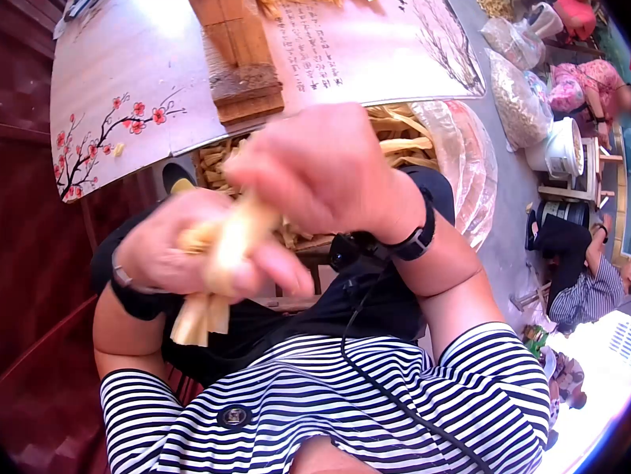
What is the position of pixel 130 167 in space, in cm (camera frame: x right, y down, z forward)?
(-18.7, -6.7, 18.7)

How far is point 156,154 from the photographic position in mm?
190

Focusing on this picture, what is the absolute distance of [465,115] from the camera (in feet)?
1.240

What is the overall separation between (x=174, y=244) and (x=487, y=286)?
1.054ft

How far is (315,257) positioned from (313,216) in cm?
12.4

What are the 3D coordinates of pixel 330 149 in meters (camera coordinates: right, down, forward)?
(0.007, -0.040, 0.108)

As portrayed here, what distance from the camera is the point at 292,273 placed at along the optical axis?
0.120 m

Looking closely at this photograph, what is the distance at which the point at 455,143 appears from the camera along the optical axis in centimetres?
34.7

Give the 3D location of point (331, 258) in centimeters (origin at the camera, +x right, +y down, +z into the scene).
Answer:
(1.5, 1.9, 22.1)

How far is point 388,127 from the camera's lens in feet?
1.279

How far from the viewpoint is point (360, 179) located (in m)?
0.116

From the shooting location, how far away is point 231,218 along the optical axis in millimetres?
119

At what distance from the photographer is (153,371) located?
207 millimetres

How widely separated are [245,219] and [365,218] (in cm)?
6.7

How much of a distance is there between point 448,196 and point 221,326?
323 mm

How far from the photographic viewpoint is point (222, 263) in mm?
114
